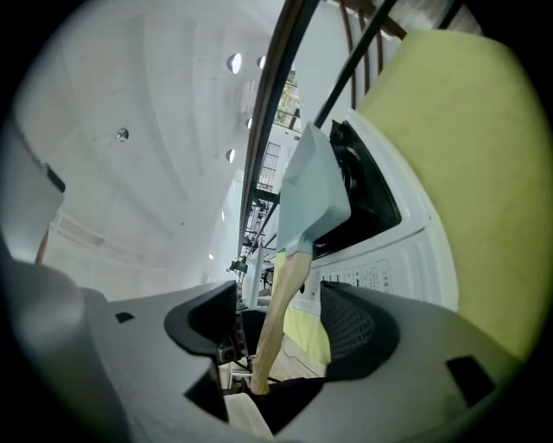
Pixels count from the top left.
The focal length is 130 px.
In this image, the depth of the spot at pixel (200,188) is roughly 5.12 m.
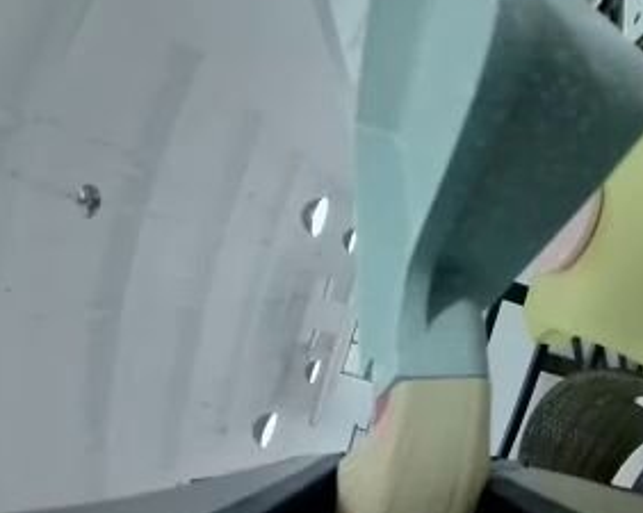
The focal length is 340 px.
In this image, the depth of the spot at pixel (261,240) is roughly 6.08 m.
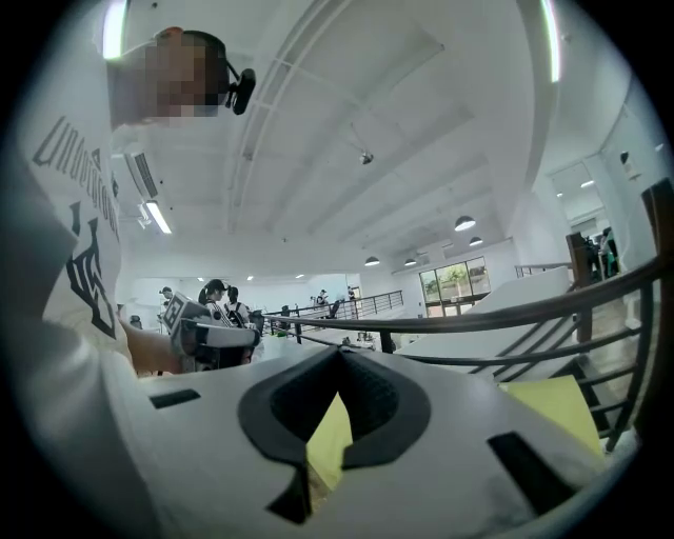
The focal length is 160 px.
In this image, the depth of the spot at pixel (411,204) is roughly 4.55 m.
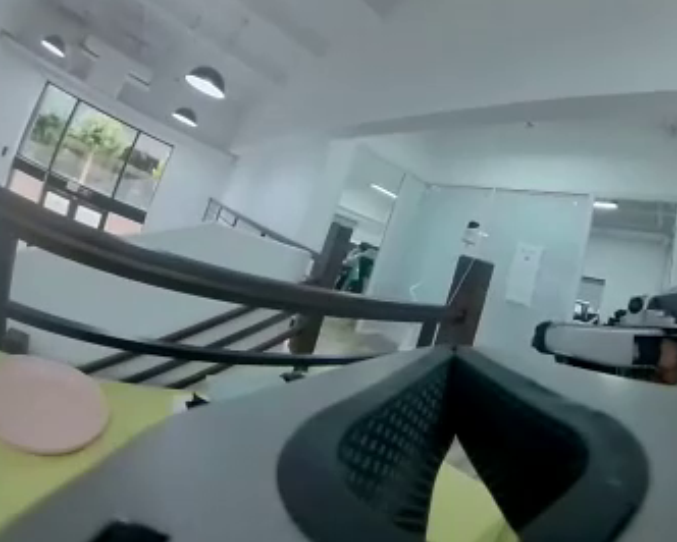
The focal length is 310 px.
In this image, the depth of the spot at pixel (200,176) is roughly 7.63 m.
